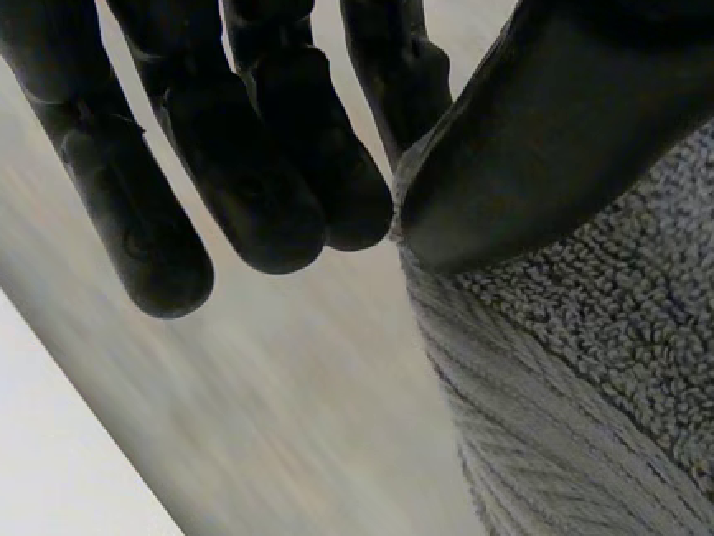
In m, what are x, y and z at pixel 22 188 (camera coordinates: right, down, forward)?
(-0.276, -0.065, 0.536)

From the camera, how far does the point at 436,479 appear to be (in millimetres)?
521

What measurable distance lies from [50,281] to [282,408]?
22.0cm

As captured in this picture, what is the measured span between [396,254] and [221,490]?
0.801ft

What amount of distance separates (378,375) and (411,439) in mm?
59

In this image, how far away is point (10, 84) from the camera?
0.53 m

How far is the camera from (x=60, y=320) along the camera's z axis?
0.54 m

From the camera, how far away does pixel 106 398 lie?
53.4 cm

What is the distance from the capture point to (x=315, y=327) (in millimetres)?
524

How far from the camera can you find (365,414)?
20.59 inches

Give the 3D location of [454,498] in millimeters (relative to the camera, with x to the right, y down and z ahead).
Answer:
(80, 190, 520)

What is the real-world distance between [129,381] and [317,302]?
0.17 m

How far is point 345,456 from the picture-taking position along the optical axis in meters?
0.53

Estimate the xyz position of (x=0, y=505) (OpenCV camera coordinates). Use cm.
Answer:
(-22.2, 14.8, 39.3)

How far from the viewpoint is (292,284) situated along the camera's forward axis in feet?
1.72

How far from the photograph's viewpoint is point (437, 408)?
0.52 metres

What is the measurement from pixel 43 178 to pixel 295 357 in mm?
254
